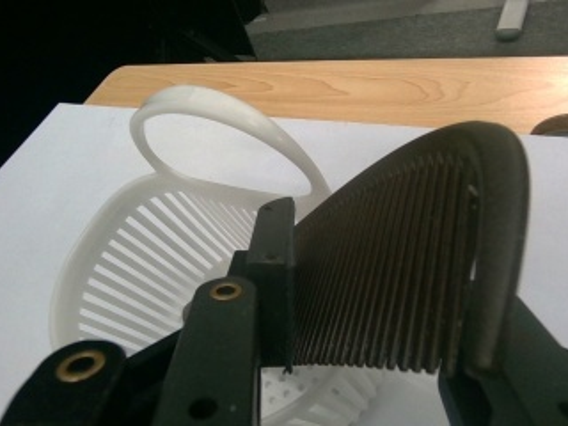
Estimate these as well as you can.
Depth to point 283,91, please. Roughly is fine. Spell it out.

Thirty-eight centimetres

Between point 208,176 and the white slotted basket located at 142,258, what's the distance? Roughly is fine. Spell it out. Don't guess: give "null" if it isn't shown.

Twelve centimetres

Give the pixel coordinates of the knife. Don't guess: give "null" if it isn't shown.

null

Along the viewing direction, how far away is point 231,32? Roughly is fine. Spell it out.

One hundred twenty-eight centimetres

